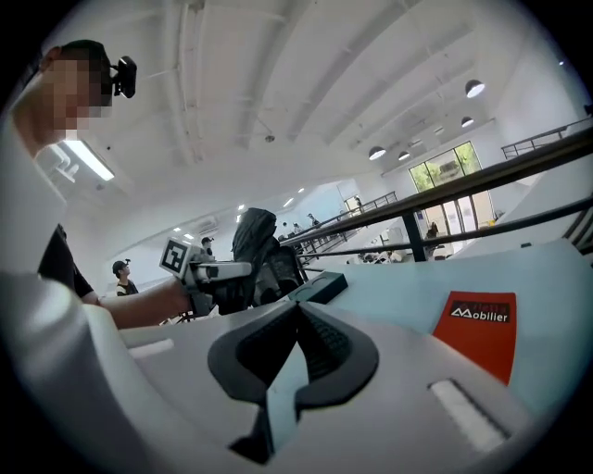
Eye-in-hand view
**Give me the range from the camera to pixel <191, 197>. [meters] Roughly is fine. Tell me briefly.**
From the viewpoint of this photo, pixel <191, 197> is 2.5 metres away.

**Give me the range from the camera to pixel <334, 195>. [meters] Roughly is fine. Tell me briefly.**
From the viewpoint of this photo, pixel <334, 195> is 5.4 metres away.

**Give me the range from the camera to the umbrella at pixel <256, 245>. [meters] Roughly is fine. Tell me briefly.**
From the viewpoint of this photo, the umbrella at pixel <256, 245> is 0.3 metres away.

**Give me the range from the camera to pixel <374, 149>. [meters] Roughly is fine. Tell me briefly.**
From the viewpoint of this photo, pixel <374, 149> is 3.2 metres away.

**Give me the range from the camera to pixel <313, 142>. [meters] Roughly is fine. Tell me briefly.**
From the viewpoint of this photo, pixel <313, 142> is 4.2 metres away.

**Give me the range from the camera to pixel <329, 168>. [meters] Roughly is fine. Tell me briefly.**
From the viewpoint of this photo, pixel <329, 168> is 4.5 metres away.

